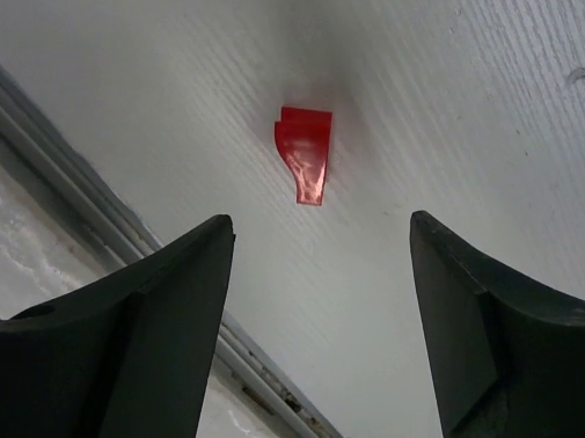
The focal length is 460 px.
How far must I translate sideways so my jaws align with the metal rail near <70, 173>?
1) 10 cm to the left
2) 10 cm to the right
1) 10 cm to the left
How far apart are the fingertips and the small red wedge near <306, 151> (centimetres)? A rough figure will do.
3 cm
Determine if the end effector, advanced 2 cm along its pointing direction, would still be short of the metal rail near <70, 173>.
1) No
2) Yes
2) Yes
